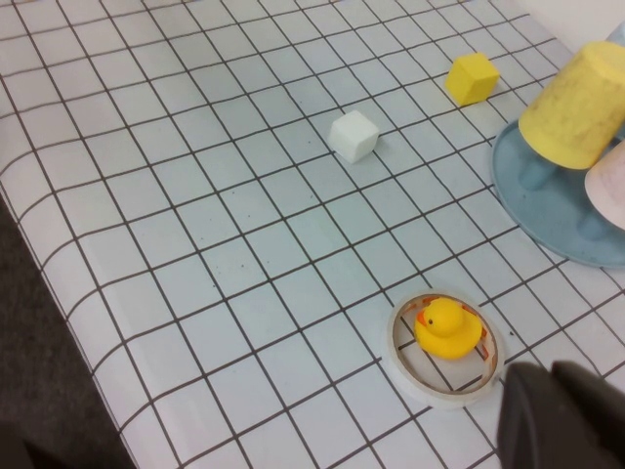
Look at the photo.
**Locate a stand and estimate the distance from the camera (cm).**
(x=546, y=209), 53cm

